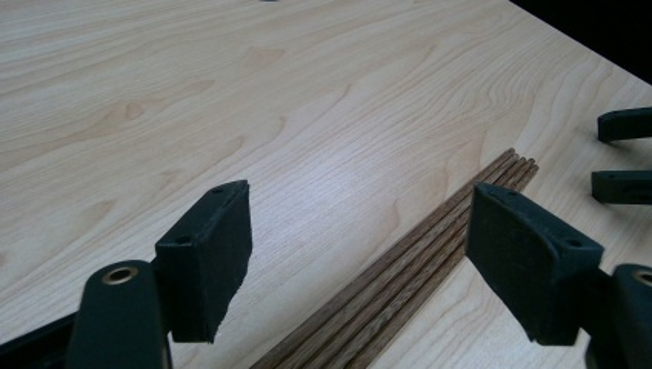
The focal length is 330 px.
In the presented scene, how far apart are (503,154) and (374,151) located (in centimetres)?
9.9

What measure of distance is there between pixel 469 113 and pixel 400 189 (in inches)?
4.16

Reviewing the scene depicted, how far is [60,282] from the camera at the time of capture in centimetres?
15.6

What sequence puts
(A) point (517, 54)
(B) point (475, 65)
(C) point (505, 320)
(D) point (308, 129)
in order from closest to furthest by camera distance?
(C) point (505, 320) → (D) point (308, 129) → (B) point (475, 65) → (A) point (517, 54)

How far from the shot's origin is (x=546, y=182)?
24.0 centimetres

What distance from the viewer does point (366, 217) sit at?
201 mm

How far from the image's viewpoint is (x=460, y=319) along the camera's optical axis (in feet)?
0.576

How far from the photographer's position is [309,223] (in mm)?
193

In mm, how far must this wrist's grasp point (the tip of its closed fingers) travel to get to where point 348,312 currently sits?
76

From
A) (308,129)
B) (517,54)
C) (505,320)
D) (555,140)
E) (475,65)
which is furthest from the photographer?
(517,54)

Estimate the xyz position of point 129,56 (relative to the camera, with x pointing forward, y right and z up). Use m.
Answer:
(0.245, -0.145, 0.095)

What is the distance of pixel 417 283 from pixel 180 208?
13.6cm

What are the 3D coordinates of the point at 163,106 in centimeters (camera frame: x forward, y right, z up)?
(22.4, -11.0, 5.3)

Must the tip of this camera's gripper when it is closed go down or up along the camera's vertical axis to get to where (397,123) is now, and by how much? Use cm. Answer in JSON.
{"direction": "up", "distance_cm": 5.3}

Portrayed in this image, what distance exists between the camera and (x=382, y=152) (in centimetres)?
23.1

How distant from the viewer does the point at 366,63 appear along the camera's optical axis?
0.930ft

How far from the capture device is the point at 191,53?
0.257 m

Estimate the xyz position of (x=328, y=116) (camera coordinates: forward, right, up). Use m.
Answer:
(0.242, 0.001, 0.050)

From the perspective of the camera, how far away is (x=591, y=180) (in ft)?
0.764

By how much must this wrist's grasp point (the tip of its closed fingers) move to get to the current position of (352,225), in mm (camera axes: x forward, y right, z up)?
(83, 6, -16)

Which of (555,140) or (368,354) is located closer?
(368,354)

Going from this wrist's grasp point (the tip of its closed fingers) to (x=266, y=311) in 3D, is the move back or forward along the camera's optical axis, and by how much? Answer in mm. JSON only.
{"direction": "forward", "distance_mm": 49}

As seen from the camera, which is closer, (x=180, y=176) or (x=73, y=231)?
(x=73, y=231)

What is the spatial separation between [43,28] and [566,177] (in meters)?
0.403

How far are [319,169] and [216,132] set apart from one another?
72 millimetres

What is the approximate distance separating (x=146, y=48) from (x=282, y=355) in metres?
0.238

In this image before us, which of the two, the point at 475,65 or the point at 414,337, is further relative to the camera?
the point at 475,65
